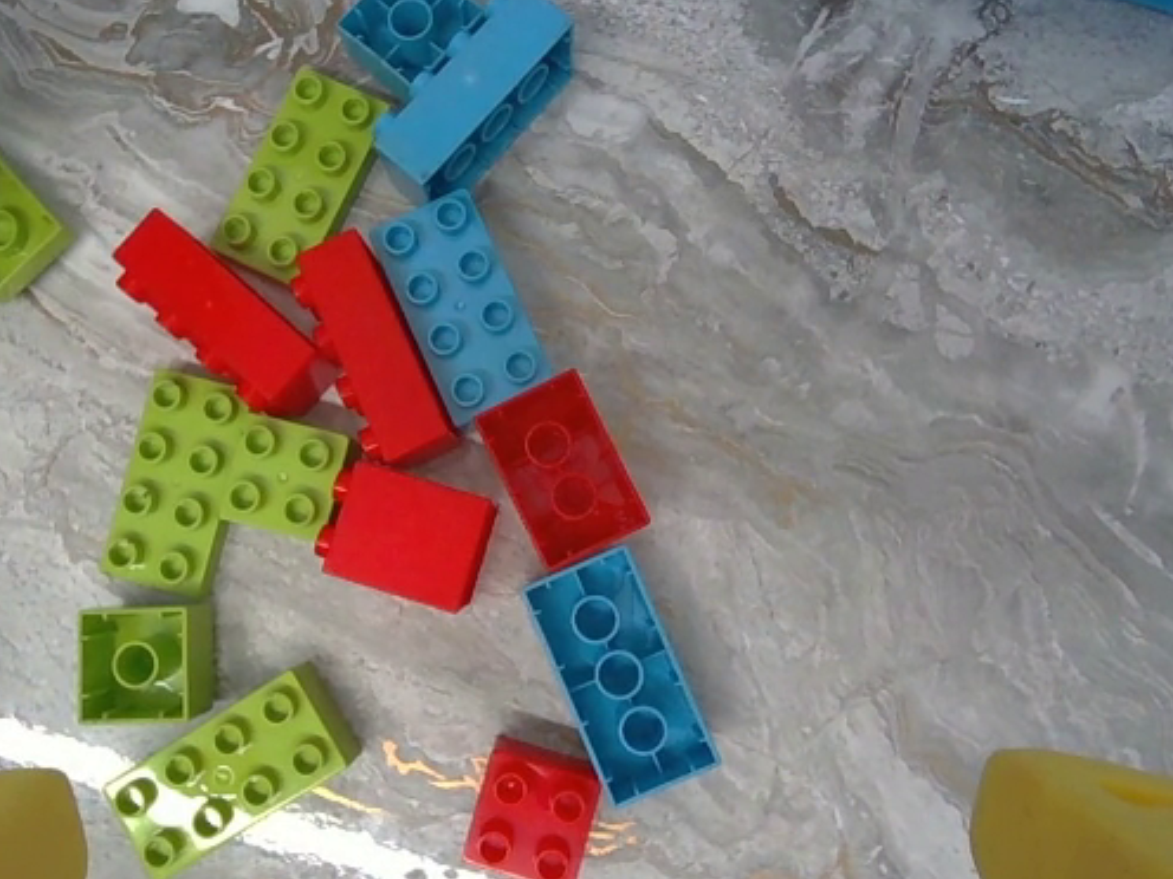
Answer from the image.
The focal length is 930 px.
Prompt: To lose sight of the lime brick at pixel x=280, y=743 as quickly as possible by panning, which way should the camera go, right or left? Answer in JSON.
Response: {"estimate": "right"}

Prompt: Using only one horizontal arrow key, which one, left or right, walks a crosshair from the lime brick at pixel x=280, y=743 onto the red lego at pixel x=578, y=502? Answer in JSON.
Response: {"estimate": "right"}

